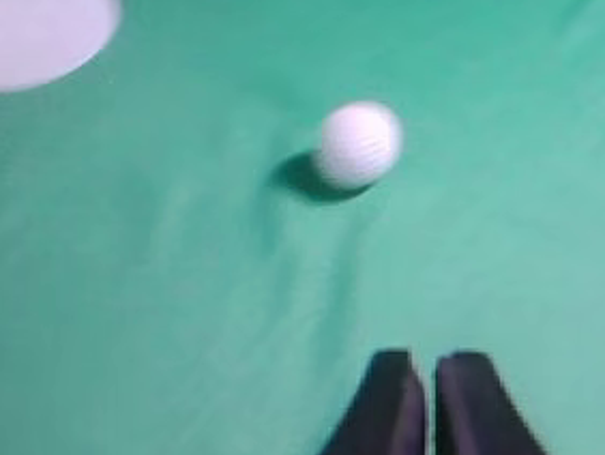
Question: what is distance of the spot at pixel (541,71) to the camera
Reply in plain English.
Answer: The distance between the lens and the spot at pixel (541,71) is 57.7 cm.

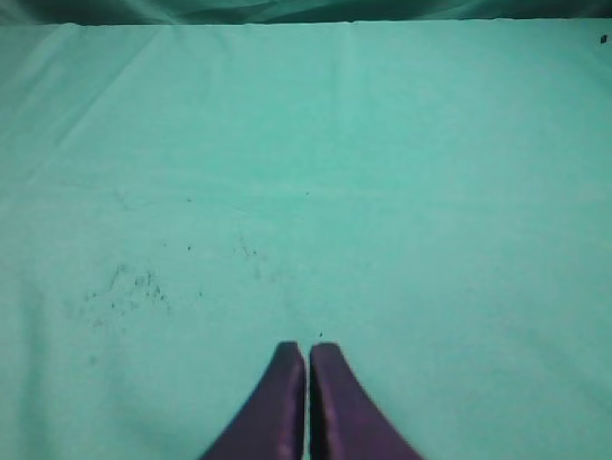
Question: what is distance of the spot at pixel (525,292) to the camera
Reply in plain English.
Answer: The distance between the lens and the spot at pixel (525,292) is 30.3 cm.

